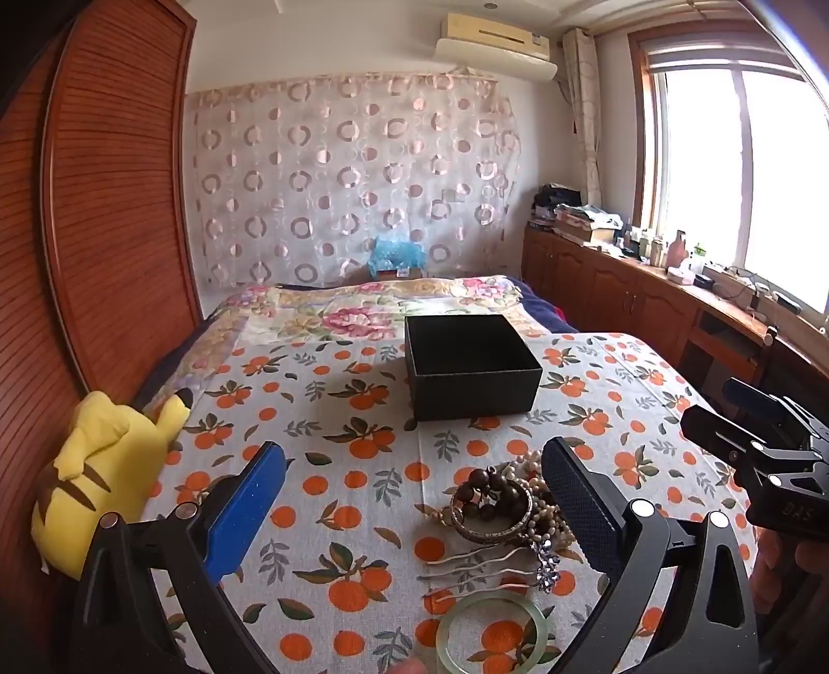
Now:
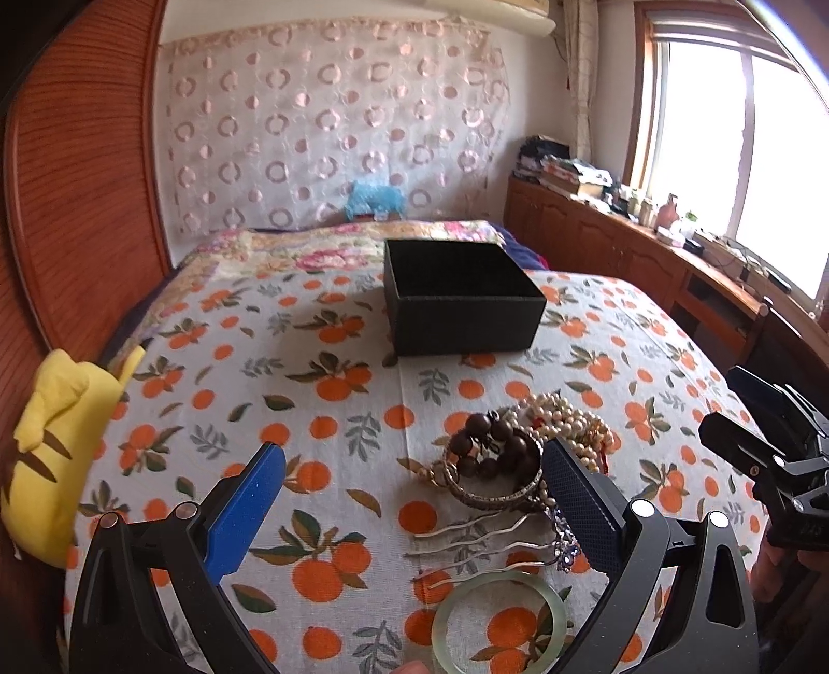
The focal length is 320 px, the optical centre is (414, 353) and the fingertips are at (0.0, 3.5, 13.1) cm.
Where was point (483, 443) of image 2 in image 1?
[483, 493]
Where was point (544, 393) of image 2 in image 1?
[538, 450]
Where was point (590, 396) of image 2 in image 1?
[583, 449]
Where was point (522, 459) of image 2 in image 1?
[515, 504]
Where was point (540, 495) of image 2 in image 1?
[528, 533]
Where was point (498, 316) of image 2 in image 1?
[501, 385]
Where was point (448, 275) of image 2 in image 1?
[461, 346]
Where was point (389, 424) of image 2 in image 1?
[409, 477]
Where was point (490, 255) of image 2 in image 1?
[497, 329]
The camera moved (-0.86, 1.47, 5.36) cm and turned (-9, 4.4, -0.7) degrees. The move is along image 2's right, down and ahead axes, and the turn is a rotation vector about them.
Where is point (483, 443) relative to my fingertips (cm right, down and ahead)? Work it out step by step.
Match in image 1: (483, 493)
Lens distortion: too large to triangulate
Depth ≈ 18.6 cm
Right of the camera ≈ 4.2 cm
Down from the camera ≈ 5.5 cm
Offset = (right, down, depth) − fingertips = (4.2, 5.5, 18.6) − (0.0, 3.5, 13.1) = (4.2, 2.0, 5.5) cm
Would closing now pinch that exact spot? no
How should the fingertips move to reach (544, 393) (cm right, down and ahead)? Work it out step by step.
Match in image 1: (538, 450)
Lens distortion: too large to triangulate
Depth ≈ 22.8 cm
Right of the camera ≈ 9.9 cm
Down from the camera ≈ 3.1 cm
Offset = (right, down, depth) − fingertips = (9.9, 3.1, 22.8) − (0.0, 3.5, 13.1) = (9.9, -0.4, 9.7) cm
Would closing now pinch that exact spot? no
